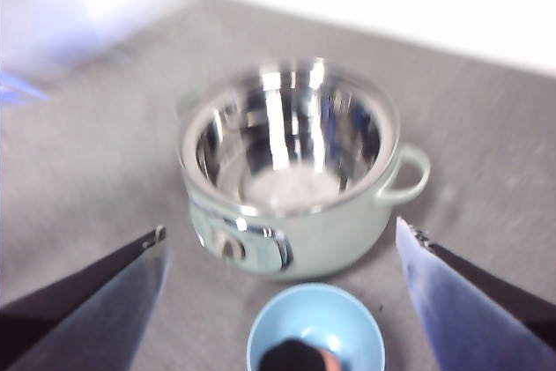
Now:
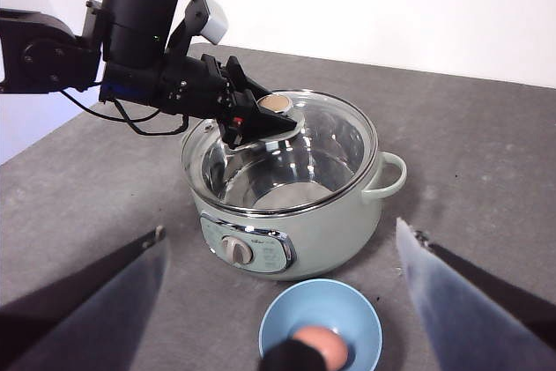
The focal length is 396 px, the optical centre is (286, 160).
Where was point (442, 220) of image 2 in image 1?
[459, 226]
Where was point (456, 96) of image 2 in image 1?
[487, 84]
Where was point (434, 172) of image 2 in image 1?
[455, 169]
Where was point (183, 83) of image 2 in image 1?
moved
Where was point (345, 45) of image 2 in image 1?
[369, 14]
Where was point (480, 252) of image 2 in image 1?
[498, 267]
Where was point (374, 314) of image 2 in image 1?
[375, 329]
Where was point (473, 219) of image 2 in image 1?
[493, 229]
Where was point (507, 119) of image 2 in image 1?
[540, 116]
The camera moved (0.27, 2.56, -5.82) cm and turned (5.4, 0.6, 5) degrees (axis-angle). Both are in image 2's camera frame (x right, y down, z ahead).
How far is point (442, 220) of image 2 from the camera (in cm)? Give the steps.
Match in image 1: (459, 226)
Lens distortion: small
Without the rotation = (459, 226) rotated by (-5.4, -0.6, -5) degrees = (464, 249)
Disparity in y = 249 - 220 = 29 px
Pixels from centre = 249 - 160 = 89 px
Depth = (focal length * move down - pixels from centre * move ahead) / disparity = (396 * 2.56 - 89 * (-5.82)) / 29 = (1013.76 - (-517.98)) / 29 = 1531.74 / 29 = 52.8 cm
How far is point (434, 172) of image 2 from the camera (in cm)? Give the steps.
Match in image 1: (455, 169)
Lens distortion: small
Without the rotation = (455, 169) rotated by (-5.4, -0.6, -5) degrees = (453, 192)
Disparity in y = 192 - 172 = 20 px
Pixels from centre = 192 - 160 = 32 px
Depth = (focal length * move down - pixels from centre * move ahead) / disparity = (396 * 2.56 - 32 * (-5.82)) / 20 = (1013.76 - (-186.24)) / 20 = 1200 / 20 = 60.0 cm
